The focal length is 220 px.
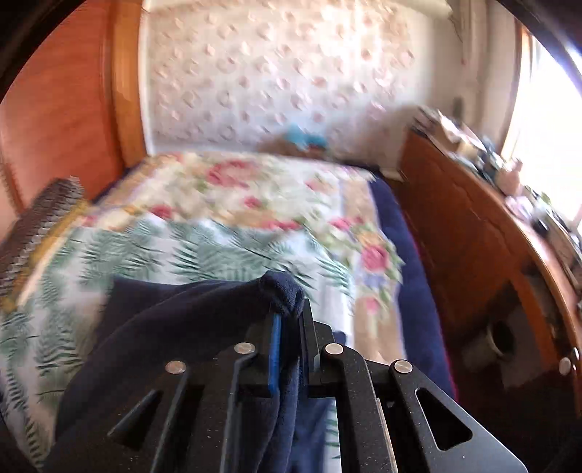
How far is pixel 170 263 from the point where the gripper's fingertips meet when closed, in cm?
22.1

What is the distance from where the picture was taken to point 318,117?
1.543m

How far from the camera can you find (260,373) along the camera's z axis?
2.67 inches

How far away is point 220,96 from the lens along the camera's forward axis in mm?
1452

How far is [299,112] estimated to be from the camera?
1530 millimetres

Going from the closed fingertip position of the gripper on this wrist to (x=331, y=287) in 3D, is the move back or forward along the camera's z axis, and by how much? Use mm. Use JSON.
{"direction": "forward", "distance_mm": 143}

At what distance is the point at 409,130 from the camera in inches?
58.02

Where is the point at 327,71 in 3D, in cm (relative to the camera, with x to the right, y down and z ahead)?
(26.9, -130.7, 128.2)

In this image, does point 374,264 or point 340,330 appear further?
point 374,264

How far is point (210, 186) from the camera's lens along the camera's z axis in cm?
93.8

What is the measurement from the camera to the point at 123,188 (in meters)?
0.868

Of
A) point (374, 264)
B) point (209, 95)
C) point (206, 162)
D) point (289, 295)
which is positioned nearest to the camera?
point (289, 295)

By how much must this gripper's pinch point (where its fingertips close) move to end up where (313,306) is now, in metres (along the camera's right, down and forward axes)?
(0.024, 0.027, 0.121)

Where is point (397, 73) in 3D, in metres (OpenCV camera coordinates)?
(0.807, -1.330, 1.195)

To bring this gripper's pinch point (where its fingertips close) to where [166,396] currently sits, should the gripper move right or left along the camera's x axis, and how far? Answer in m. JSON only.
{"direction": "left", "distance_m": 0.040}

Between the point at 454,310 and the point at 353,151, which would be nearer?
the point at 454,310

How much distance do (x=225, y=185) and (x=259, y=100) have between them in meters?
1.015

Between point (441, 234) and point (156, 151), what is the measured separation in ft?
7.931

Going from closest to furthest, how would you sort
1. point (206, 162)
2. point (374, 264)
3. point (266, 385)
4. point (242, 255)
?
point (266, 385) → point (242, 255) → point (374, 264) → point (206, 162)

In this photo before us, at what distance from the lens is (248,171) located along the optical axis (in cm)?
106.4

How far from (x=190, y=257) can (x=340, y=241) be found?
542mm

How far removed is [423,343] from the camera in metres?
0.481

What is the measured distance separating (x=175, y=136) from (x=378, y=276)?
1.979 metres

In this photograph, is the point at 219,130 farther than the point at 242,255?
Yes

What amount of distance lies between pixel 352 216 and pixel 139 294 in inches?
30.82

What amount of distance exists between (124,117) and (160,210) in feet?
4.631

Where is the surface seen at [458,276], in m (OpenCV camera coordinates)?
(0.881, 0.144, 0.955)
